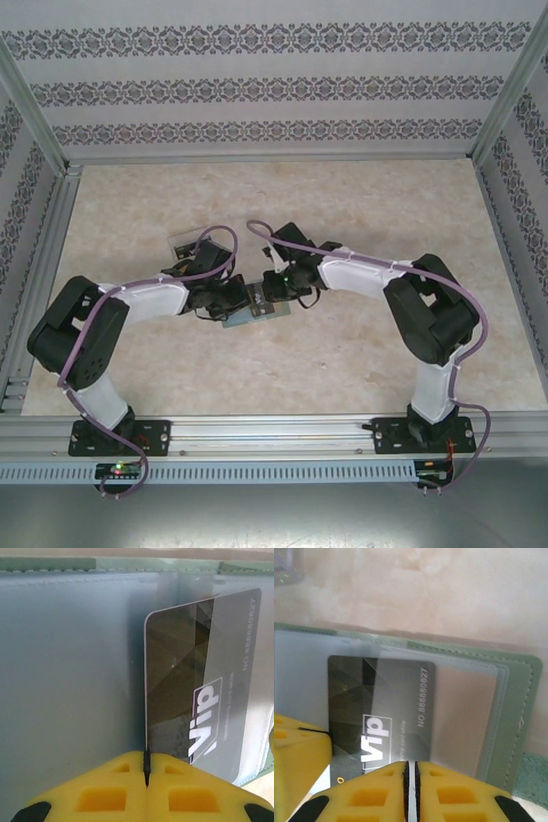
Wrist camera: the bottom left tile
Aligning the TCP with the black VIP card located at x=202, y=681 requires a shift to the right.
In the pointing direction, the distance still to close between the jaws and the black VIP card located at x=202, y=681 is 2 centimetres.
